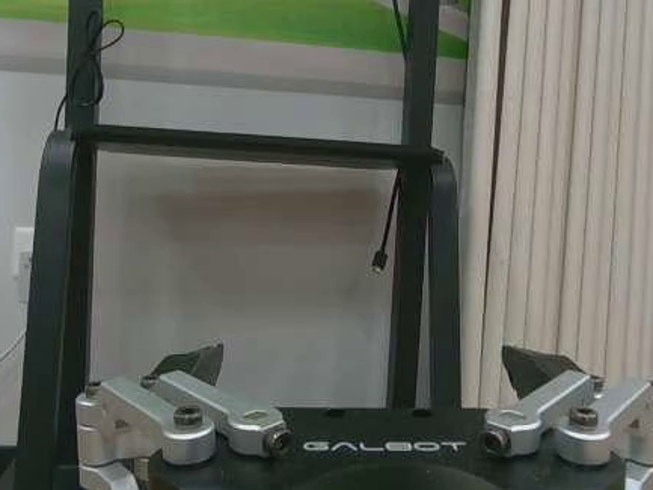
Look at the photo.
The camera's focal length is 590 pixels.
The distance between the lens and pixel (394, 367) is 98.5 centimetres.
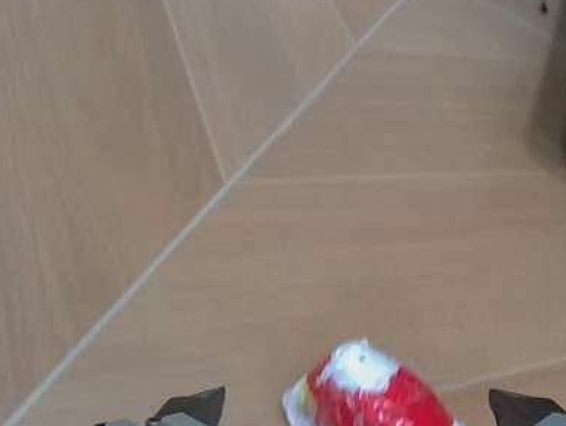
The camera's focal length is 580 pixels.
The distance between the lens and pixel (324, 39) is 45.2 centimetres.
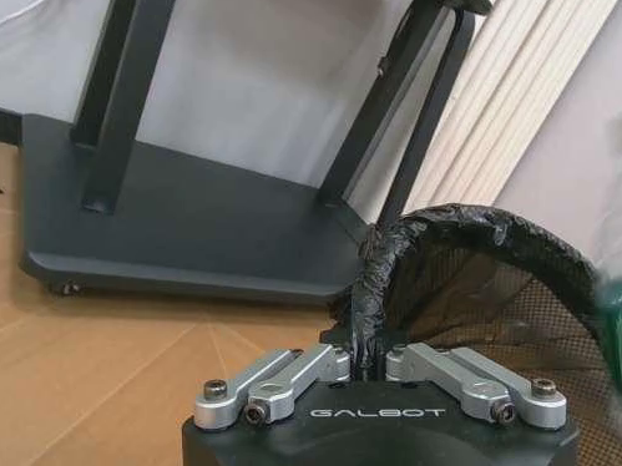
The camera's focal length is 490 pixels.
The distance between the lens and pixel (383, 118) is 103.6 centimetres.
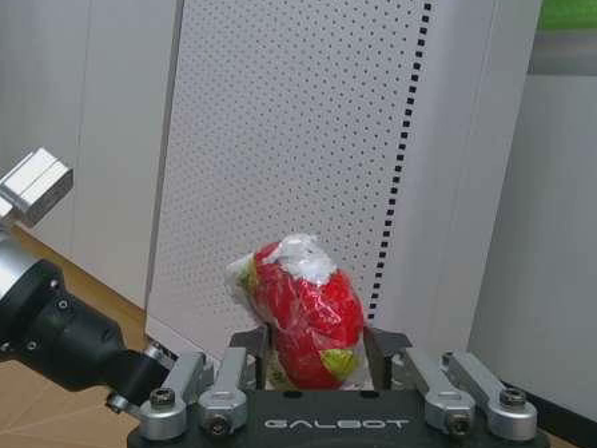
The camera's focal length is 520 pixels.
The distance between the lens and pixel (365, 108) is 67.5 centimetres.
